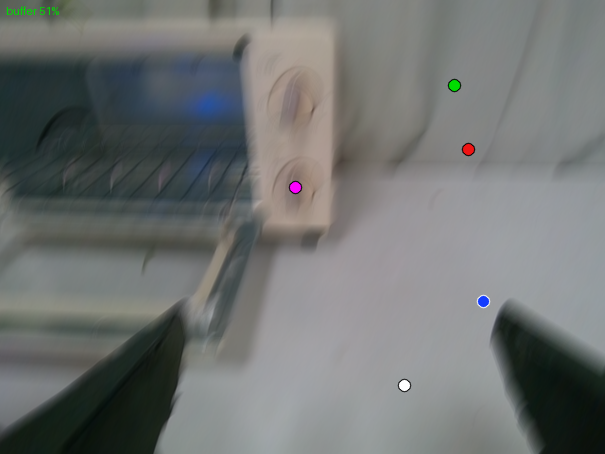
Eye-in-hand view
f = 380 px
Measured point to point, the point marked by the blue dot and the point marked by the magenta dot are 18.9 cm apart.
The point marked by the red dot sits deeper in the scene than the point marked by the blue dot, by 20.2 cm.
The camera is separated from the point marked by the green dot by 47.1 cm.
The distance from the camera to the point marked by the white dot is 25.4 cm.
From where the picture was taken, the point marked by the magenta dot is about 31.5 cm away.
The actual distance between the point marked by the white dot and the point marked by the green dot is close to 38.1 cm.
